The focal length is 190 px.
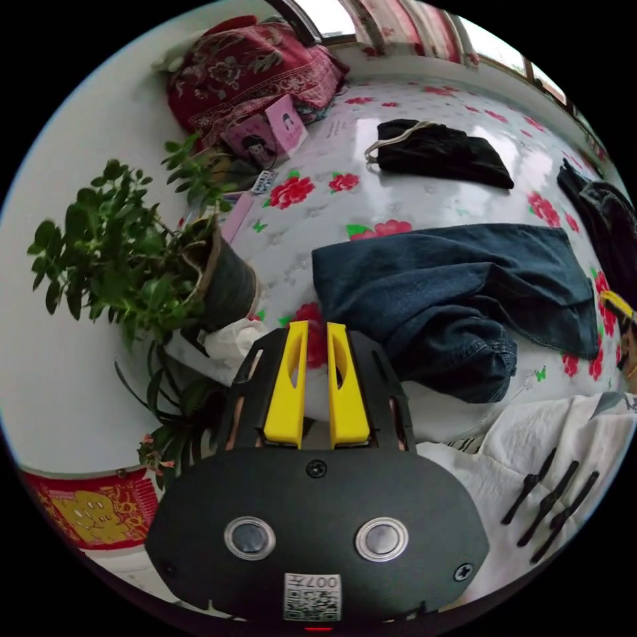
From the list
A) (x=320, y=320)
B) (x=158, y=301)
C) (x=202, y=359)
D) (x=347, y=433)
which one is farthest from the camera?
(x=202, y=359)

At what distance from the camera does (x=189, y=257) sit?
21.7 cm

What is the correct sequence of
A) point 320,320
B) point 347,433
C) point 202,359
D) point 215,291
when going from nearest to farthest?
point 347,433
point 215,291
point 320,320
point 202,359

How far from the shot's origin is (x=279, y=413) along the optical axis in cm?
6.7

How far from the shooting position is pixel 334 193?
354 millimetres

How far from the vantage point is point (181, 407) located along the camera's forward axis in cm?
42.9

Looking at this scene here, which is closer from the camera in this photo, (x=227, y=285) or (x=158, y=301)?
(x=158, y=301)

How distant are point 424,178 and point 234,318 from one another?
1.610 feet

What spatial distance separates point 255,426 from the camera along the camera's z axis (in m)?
0.06

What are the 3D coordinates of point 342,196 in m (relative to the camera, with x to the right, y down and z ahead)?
(0.047, -0.273, 0.346)

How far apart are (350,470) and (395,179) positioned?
1.551 feet

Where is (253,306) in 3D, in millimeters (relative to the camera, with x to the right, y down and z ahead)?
(-129, -35, 347)

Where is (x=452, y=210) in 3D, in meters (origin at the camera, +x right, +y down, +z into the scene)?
(0.256, -0.220, 0.267)

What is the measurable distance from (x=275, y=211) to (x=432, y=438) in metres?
0.56

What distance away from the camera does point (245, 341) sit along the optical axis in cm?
31.5

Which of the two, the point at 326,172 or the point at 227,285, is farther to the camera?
the point at 326,172

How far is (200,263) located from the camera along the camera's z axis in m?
0.22

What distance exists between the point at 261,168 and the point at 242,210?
0.685 feet

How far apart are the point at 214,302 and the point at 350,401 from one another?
258 mm

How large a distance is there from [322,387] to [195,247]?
28.8 centimetres

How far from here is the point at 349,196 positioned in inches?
13.39

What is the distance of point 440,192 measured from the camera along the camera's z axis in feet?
0.91
